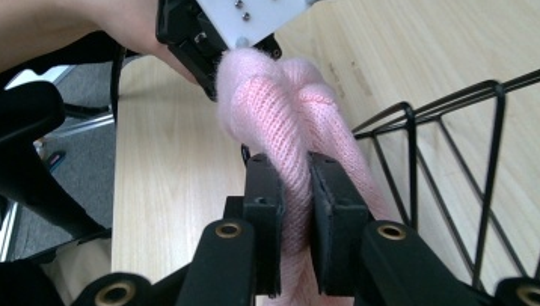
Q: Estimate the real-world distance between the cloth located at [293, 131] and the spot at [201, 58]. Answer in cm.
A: ~14.5 centimeters.
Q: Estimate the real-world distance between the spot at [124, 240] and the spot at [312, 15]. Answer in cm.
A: ~34.1 centimeters.
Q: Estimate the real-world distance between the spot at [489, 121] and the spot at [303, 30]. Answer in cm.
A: ~22.4 centimeters.
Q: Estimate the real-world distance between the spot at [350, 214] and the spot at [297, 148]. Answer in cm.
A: ~2.7 centimeters.
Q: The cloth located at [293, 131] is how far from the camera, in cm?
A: ~9.5 centimeters.
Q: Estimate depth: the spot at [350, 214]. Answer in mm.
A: ~74 millimeters.
